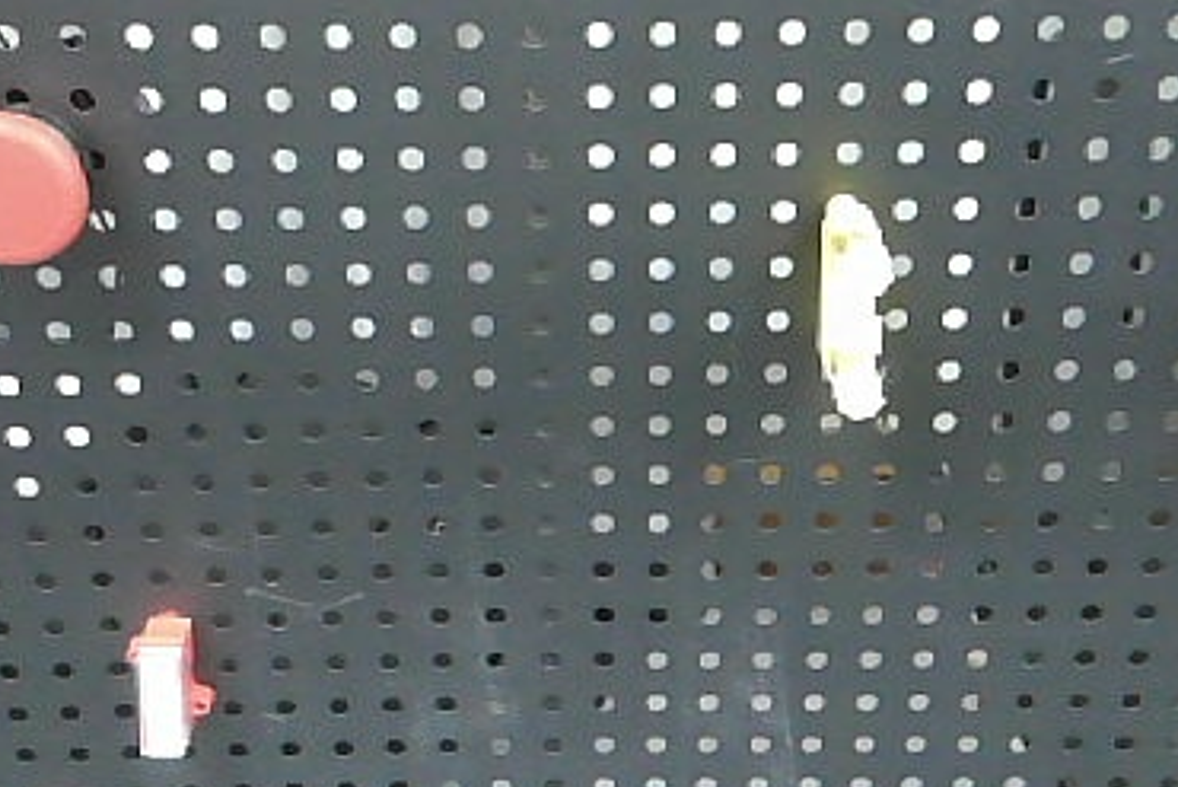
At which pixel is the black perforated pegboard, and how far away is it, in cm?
(335, 336), 41.6 cm
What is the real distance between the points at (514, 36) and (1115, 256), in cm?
16.7
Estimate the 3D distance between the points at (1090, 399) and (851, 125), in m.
0.106
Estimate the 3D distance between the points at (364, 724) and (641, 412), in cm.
13.4
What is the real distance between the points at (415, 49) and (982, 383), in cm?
17.5
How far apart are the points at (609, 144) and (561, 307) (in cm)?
4.7
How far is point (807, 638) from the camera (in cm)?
46.1
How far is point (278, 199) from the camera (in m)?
0.396
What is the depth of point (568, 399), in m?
0.429
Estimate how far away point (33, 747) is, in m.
0.478
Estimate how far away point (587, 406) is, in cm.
43.0
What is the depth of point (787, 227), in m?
0.407
